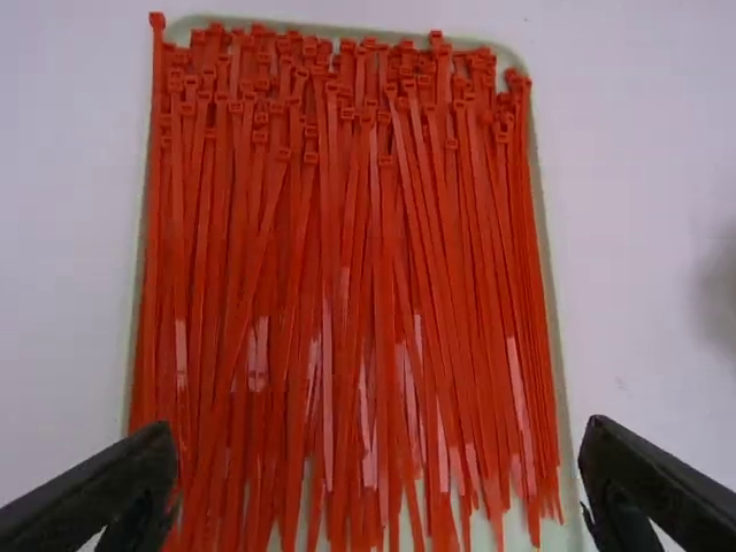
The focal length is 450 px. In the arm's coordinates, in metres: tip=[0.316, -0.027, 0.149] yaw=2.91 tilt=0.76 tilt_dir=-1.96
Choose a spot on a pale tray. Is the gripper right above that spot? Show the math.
Pale tray: pixel (551, 312)
Where the gripper would land: (337, 426)
Error right in the picture ≈ 0.140 m
Error up in the picture ≈ 0.070 m
Picture right, in the arm's axes = (cos(yaw), sin(yaw)) = (cos(2.91), sin(2.91)) = (-0.973, 0.230)
Picture up, in the arm's axes = (-sin(yaw), cos(yaw)) = (-0.230, -0.973)
Move = error right × picture right + error up × picture up = 0.140 × (-0.973, 0.230) + 0.070 × (-0.230, -0.973) = (-0.152, -0.036) m
Goal = tip + move = (0.316, -0.027) + (-0.152, -0.036) = (0.164, -0.063) m
Length of the move = √((-0.152)² + (-0.036)²) = 0.156 m
Lined up (within 0.02 m)? 0.156 ≥ 0.02, so no
